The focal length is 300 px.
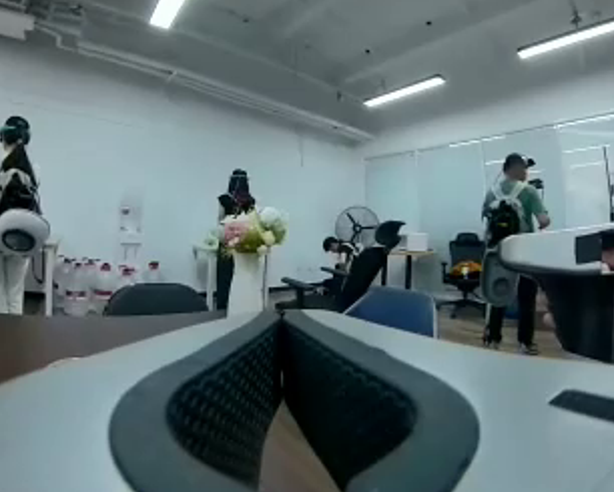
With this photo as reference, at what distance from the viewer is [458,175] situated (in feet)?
14.00

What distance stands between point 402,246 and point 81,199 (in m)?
4.10

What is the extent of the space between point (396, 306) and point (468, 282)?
296.6 cm

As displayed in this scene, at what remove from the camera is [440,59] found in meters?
3.85

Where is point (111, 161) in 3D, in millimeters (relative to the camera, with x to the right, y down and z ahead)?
(-2168, -845, 2861)

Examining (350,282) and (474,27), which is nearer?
(350,282)

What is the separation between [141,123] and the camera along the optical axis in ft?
9.94

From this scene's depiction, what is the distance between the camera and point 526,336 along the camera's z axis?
2242 millimetres

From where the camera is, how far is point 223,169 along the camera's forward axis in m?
3.79

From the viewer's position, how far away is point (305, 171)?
15.513 ft

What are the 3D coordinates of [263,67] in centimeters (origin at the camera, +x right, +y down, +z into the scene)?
(-61.3, -262.4, 392.2)

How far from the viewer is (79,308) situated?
8.181 feet

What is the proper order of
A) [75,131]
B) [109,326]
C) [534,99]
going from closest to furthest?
[109,326], [75,131], [534,99]

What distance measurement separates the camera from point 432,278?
179.10 inches

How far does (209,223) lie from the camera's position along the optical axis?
144.62 inches

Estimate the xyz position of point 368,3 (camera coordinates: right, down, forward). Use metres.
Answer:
(0.812, -2.803, 2.824)

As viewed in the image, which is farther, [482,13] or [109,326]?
[482,13]

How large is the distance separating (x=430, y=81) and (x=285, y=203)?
8.565 feet

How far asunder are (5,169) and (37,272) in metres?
1.84

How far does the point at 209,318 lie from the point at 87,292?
241.8 centimetres

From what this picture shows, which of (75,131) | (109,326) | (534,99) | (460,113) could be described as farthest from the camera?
(460,113)

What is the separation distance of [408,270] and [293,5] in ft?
12.63

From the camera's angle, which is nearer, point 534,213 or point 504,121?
point 534,213
